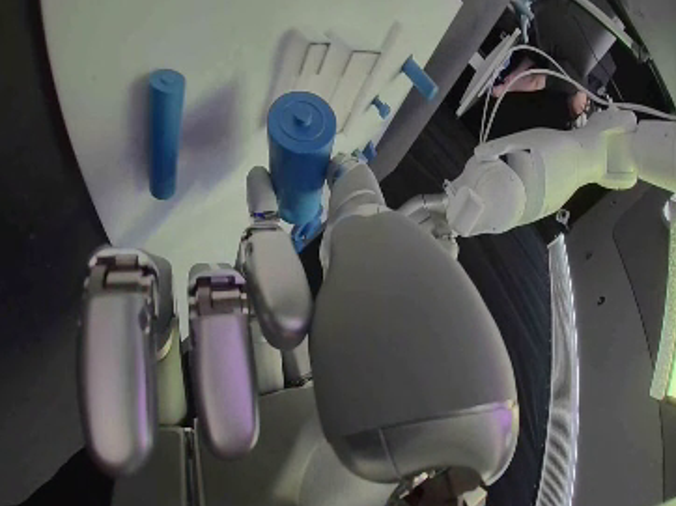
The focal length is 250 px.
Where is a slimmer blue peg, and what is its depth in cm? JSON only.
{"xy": [161, 129], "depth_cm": 8.4}
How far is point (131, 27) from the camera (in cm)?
6.1
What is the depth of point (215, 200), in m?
0.17
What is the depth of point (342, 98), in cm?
17.3
